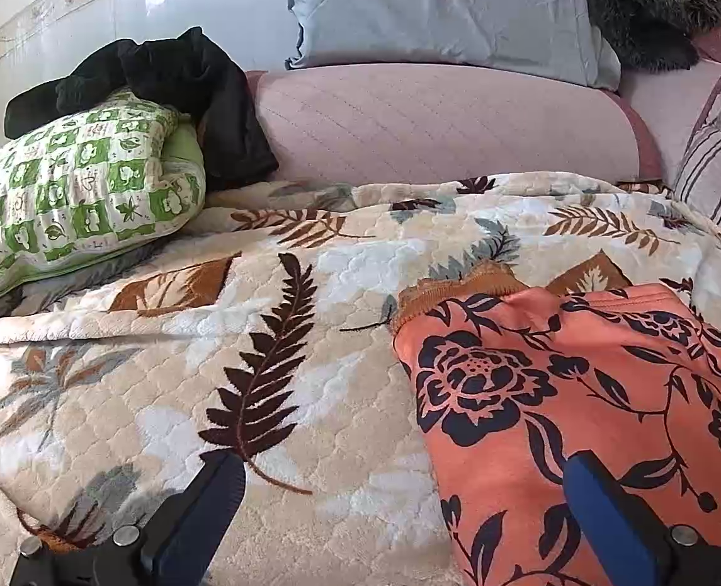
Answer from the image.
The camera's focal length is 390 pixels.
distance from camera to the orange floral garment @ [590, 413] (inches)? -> roughly 5.5 in
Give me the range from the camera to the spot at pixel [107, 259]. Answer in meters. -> roughly 0.394 m
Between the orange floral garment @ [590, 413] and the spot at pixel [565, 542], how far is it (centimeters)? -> roughly 6.3 cm
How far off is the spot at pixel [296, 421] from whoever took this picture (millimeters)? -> roughly 218 mm
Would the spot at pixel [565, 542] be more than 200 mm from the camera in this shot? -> no
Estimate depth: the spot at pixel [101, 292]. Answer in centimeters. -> roughly 33.5 cm
